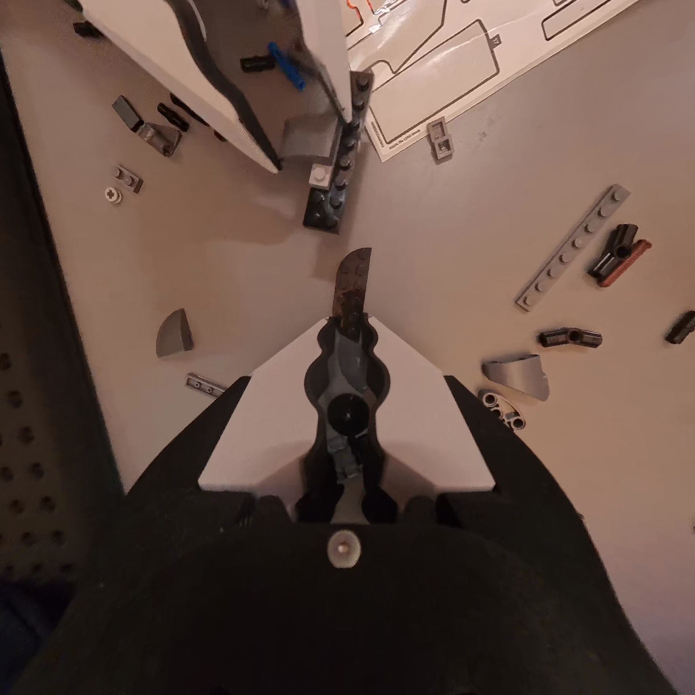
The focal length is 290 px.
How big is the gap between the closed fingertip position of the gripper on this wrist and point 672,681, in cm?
25.9

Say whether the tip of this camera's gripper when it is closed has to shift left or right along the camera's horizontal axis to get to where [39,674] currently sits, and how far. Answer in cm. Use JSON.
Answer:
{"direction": "left", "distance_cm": 4.3}

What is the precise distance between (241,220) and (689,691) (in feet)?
1.14

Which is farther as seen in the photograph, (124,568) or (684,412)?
(684,412)

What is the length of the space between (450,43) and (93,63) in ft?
0.61

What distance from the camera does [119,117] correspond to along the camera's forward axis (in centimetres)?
15.9

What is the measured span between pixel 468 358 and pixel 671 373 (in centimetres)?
9.2

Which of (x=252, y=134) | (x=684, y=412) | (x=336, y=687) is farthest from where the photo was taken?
(x=684, y=412)

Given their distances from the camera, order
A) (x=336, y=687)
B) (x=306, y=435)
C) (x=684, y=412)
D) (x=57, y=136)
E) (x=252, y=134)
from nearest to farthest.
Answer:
(x=336, y=687)
(x=306, y=435)
(x=252, y=134)
(x=684, y=412)
(x=57, y=136)

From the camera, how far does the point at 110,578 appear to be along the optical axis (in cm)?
4.9

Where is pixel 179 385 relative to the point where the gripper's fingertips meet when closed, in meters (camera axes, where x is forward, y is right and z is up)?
(0.022, -0.101, -0.037)

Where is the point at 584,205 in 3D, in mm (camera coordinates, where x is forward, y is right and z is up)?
(135, 110, 65)

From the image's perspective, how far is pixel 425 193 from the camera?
14.4cm

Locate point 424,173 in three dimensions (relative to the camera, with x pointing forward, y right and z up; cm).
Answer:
(14.2, 3.8, 8.5)

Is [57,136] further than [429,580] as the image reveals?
Yes

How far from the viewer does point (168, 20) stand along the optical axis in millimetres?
85

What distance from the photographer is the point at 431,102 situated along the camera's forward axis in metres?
0.14

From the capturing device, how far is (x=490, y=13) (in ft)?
0.42

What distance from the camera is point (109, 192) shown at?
6.39 inches

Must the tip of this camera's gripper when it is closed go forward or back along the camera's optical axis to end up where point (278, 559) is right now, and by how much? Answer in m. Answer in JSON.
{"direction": "back", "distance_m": 0.105}

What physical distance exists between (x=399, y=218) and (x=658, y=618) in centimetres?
24.8

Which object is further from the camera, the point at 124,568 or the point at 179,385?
the point at 179,385

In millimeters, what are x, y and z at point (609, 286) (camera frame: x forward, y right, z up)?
(137, 123, 29)

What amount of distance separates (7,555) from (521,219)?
0.35 meters

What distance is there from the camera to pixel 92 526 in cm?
17.5

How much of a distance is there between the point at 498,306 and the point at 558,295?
1.08 inches

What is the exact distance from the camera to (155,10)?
0.08 metres
